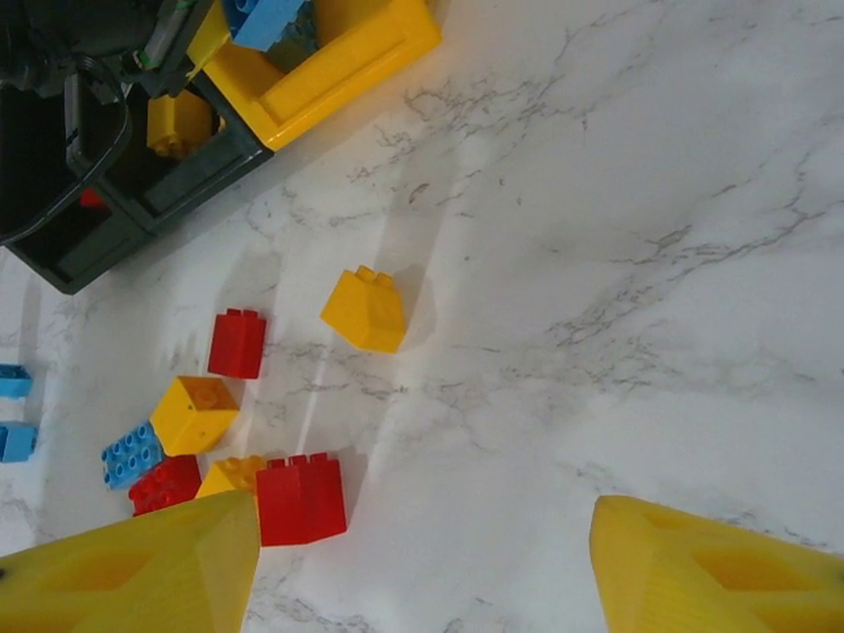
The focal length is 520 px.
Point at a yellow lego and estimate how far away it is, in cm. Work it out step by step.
Pixel: (364, 313)
Edge pixels: (333, 291), (405, 327)
Size in pixels = sqrt((405 - 333)**2 + (327 - 291)**2) = 80 px
Actual size ~ 4.1 cm
Distance = focal length * actual size / size in pixels = 520 * 4.1 / 80 = 26.6 cm
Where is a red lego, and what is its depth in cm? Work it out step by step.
Pixel: (300, 488)
Edge pixels: (296, 457), (305, 543)
Size in pixels = sqrt((305 - 296)**2 + (543 - 457)**2) = 86 px
Actual size ~ 4.2 cm
Distance = focal length * actual size / size in pixels = 520 * 4.2 / 86 = 25.4 cm
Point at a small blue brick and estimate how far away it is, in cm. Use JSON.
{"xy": [136, 454], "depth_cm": 35.2}
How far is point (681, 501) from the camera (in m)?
0.196
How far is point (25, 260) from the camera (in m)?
0.398
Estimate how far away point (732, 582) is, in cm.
7.1
